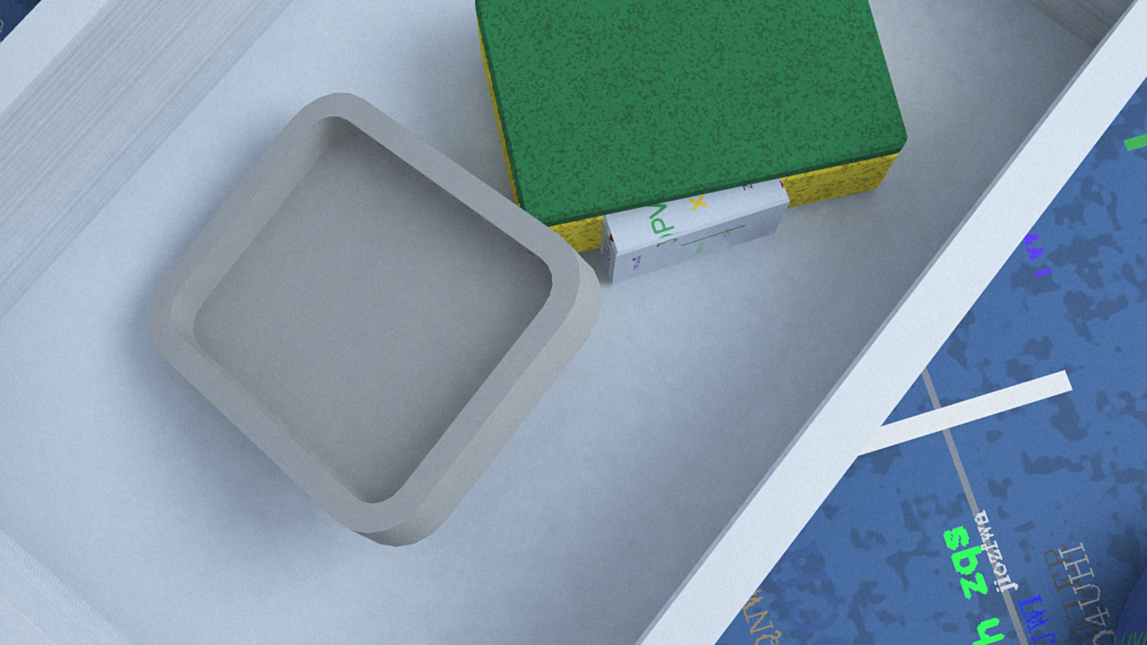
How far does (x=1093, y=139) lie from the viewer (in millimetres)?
336

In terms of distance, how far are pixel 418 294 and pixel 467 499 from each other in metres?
0.056

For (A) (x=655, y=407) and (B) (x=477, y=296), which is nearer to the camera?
(B) (x=477, y=296)

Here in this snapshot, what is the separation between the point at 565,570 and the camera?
385 mm

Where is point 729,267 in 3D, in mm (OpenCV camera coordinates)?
(41, -14, 404)

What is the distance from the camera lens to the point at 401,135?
1.233ft

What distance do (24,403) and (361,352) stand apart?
0.306ft

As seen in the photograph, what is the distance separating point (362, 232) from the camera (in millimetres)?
382

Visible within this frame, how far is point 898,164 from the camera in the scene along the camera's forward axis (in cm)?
41.1

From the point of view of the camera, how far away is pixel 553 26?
382mm

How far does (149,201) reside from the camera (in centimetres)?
40.7

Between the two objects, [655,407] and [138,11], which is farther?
[655,407]

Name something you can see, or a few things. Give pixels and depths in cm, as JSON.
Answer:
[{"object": "tray", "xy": [374, 317], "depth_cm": 37.1}]

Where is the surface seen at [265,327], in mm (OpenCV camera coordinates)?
(-76, 1, 383)

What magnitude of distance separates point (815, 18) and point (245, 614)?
203mm

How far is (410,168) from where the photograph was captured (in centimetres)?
38.2

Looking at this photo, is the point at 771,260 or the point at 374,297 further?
the point at 771,260

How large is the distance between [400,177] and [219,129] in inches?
2.36
